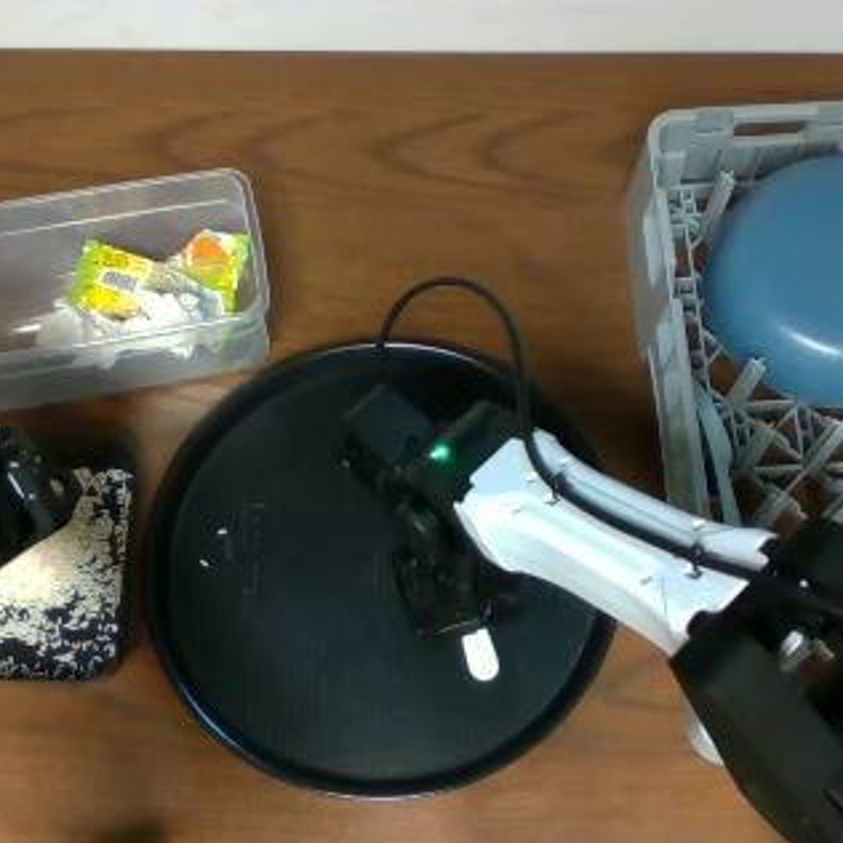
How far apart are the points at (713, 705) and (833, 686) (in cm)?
6.7
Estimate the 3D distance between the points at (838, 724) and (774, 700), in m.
0.04
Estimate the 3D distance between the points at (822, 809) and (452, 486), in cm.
24.5
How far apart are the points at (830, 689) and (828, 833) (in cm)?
6.1
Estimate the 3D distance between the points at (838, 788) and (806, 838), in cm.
3.9
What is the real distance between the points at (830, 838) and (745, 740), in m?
0.06
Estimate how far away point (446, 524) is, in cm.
66.0
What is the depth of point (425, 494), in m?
0.65
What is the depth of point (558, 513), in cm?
58.6
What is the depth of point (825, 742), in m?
0.48
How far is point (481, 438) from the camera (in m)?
0.66
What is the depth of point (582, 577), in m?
0.58
